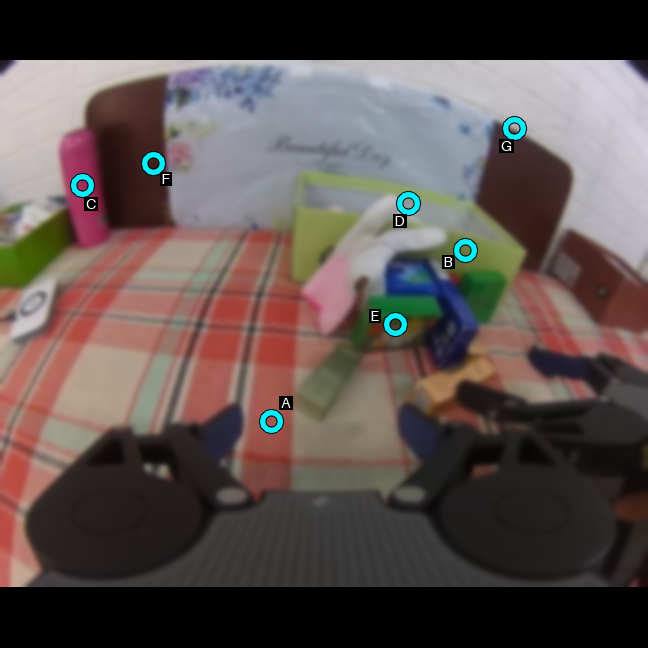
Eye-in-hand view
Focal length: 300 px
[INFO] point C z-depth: 30 cm
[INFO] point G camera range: 33 cm
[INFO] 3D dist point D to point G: 25 cm
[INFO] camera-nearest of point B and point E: point E
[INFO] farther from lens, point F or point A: point F
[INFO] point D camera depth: 41 cm
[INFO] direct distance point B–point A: 26 cm
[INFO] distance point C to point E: 47 cm
